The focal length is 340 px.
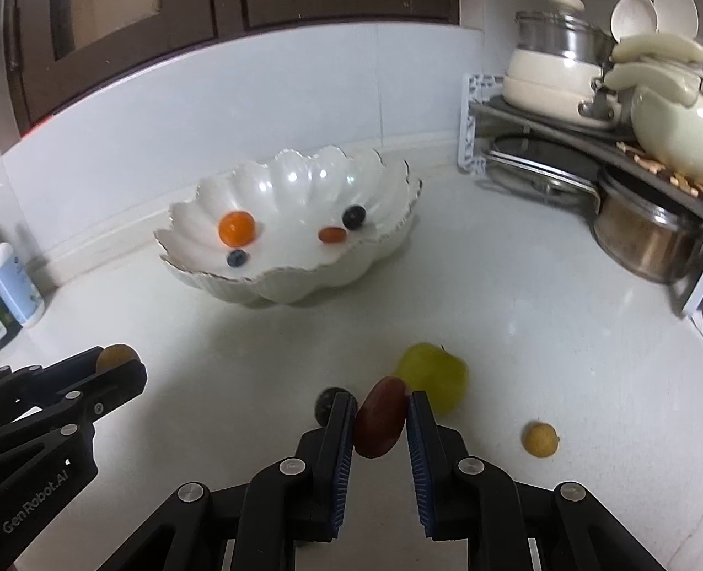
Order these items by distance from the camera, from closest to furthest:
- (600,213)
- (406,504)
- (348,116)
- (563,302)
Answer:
(406,504) → (563,302) → (600,213) → (348,116)

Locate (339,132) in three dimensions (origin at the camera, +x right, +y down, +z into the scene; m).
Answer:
(-0.021, -0.229, 0.473)

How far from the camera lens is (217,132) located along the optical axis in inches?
16.20

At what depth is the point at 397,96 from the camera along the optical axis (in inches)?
18.12

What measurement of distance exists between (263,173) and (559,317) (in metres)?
0.40

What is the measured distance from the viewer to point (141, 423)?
22.7cm

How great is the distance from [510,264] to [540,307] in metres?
0.07

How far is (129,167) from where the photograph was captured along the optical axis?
38.8cm

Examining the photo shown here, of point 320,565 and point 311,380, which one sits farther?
point 311,380

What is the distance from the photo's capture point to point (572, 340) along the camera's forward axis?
24.6 centimetres

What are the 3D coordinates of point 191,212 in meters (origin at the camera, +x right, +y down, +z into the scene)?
(-0.198, -0.092, 0.382)

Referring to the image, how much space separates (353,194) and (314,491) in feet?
1.28

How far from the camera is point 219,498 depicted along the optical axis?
2.67 inches

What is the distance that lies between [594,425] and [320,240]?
321 mm

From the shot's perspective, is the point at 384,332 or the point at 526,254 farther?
the point at 526,254

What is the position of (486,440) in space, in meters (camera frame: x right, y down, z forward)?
(0.088, 0.102, 0.195)

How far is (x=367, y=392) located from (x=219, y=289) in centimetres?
14.2

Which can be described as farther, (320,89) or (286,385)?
(320,89)

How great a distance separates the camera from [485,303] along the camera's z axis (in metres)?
0.29

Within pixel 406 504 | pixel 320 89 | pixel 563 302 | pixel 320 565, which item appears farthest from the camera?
pixel 320 89

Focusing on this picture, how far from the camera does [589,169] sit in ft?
1.33

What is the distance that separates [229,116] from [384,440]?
45.1cm

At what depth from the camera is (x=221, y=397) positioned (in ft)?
0.80
